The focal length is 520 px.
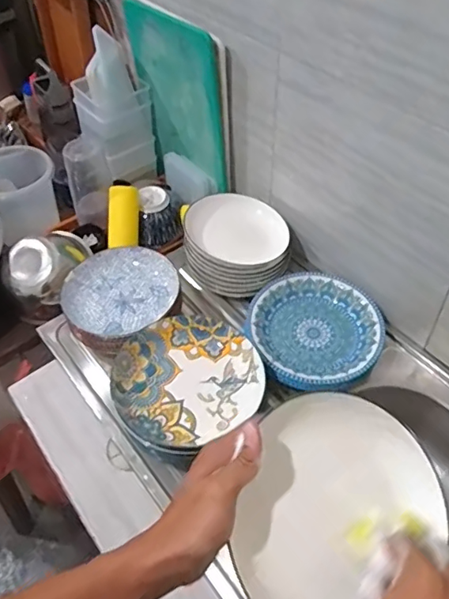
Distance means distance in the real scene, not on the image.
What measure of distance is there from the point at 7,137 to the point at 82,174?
0.324m

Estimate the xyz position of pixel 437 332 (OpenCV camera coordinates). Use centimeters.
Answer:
(34.5, 5.2, 85.2)

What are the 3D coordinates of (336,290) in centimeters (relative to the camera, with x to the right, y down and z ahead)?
(20.3, -1.8, 94.8)

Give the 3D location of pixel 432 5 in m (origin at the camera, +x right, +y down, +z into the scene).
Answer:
(0.241, -0.339, 0.569)

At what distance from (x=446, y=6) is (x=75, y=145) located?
71.5 cm

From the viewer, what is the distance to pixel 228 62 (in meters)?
0.898

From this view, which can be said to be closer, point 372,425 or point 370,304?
point 372,425

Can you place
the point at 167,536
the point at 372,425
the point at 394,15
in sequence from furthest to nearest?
1. the point at 394,15
2. the point at 372,425
3. the point at 167,536

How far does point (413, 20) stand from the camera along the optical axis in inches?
23.36

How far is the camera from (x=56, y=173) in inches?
44.98

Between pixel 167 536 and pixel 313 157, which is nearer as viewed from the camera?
pixel 167 536

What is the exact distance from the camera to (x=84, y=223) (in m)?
1.128

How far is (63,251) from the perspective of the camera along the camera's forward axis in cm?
101.6

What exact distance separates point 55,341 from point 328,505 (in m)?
0.639

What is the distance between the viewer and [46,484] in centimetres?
150.7

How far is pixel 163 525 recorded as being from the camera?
1.434ft

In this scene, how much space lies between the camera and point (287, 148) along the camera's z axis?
938 millimetres

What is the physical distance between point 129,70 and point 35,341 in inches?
23.61

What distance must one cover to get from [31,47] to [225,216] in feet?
2.960

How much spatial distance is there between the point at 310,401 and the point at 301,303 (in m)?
0.466

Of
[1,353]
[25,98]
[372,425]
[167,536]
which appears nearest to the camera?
[167,536]

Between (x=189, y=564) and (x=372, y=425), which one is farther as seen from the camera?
(x=372, y=425)

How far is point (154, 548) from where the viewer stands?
424 mm
